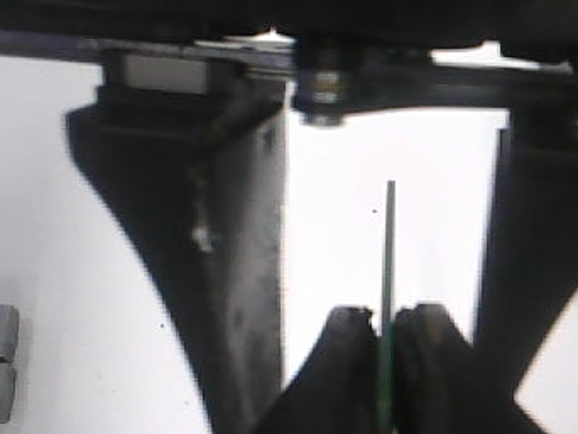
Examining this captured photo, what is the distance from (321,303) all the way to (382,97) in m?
0.201

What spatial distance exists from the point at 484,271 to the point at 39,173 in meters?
0.245

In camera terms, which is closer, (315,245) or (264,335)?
(264,335)

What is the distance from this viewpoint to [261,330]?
0.149m

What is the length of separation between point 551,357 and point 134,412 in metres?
0.156

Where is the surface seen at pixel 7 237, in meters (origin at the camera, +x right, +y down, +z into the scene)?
(-0.106, 0.007, 0.333)

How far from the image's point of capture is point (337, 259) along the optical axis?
1.085 feet

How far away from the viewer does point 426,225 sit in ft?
1.104

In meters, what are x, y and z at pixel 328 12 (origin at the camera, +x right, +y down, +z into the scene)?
(0.005, -0.028, 0.113)

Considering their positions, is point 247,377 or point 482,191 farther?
point 482,191

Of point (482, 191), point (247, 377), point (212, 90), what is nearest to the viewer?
point (212, 90)

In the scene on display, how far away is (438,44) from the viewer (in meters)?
0.117

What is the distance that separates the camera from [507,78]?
0.122 meters

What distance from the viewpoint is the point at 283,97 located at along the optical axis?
137 mm

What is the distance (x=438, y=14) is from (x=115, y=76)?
0.050m

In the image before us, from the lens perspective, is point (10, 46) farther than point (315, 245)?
No

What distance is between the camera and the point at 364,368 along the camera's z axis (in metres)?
0.104

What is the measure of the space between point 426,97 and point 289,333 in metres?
0.203

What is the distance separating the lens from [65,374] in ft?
1.025

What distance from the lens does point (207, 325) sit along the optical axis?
0.459ft

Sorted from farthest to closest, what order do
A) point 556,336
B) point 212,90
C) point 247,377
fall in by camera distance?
point 556,336 > point 247,377 > point 212,90

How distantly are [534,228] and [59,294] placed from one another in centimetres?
23.8

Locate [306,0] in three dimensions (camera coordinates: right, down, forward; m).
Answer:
(0.002, -0.030, 0.113)
